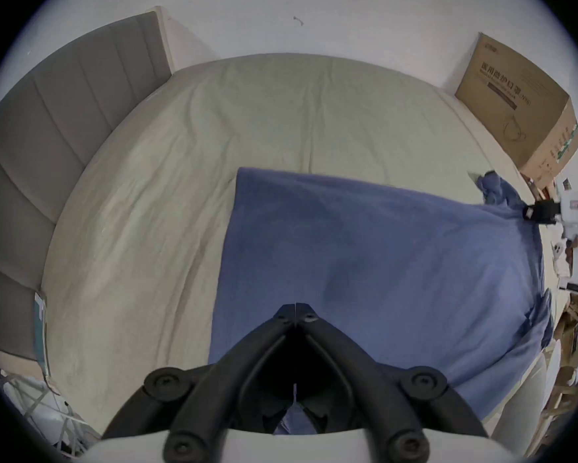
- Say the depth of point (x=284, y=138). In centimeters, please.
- roughly 25.9 cm
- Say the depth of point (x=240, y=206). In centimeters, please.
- roughly 20.3 cm
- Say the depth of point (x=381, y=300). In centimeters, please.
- roughly 16.0 cm
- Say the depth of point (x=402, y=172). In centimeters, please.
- roughly 23.6 cm
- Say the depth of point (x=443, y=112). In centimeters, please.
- roughly 38.5 cm
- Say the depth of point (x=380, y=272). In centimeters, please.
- roughly 17.3 cm
